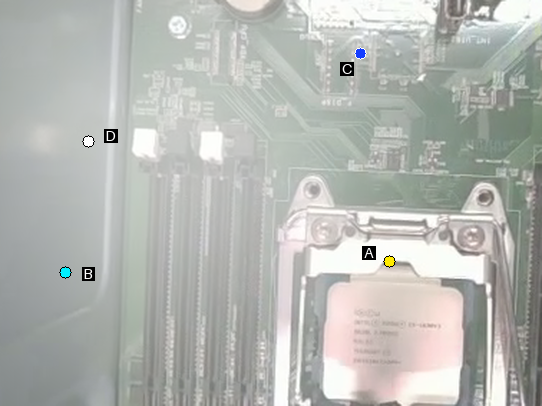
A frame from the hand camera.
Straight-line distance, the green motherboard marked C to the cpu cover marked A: 2.7 inches.
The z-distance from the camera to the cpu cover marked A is 6.9 inches.
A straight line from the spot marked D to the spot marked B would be 1.6 inches long.
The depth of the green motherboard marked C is 7.2 inches.
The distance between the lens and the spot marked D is 7.0 inches.
